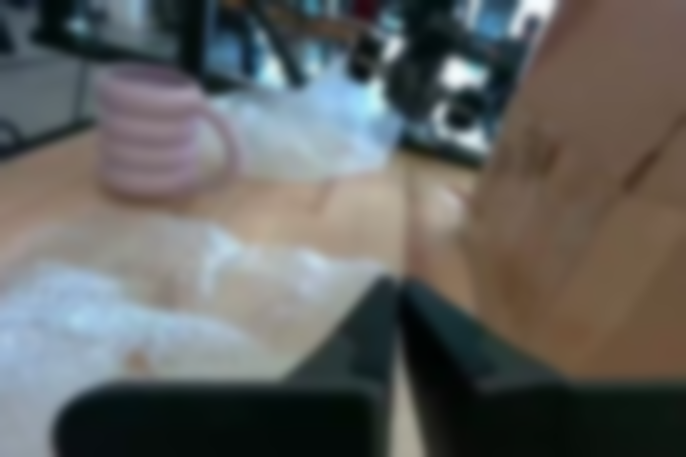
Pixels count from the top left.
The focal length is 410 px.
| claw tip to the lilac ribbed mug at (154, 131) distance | 12.7 in |
